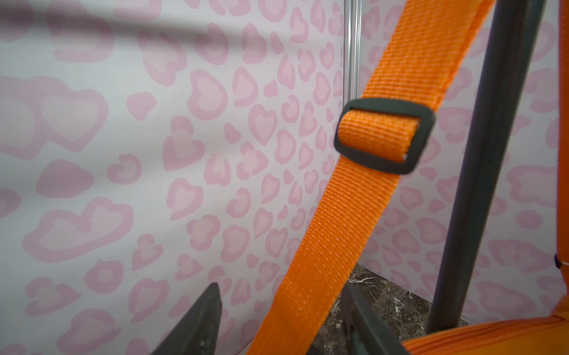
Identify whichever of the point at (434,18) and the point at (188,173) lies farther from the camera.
point at (188,173)
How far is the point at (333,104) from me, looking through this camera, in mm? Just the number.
549
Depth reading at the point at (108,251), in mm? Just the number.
270
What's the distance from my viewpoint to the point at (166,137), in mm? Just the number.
298
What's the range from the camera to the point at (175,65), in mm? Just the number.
292
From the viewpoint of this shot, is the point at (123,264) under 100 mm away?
no
